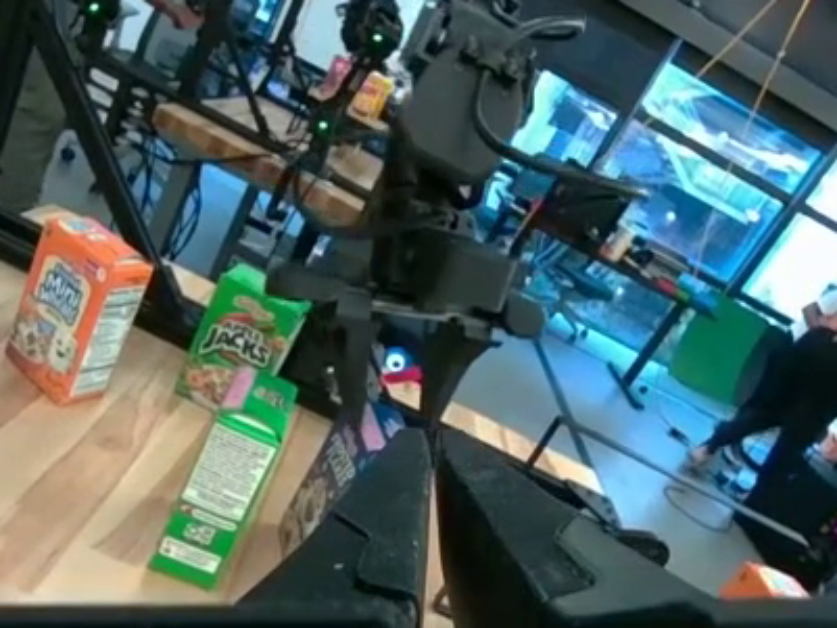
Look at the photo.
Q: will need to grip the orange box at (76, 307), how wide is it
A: 8.4 cm
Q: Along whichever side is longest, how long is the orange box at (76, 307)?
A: 13.4 cm
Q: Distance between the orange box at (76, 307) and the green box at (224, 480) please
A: 19.6 cm
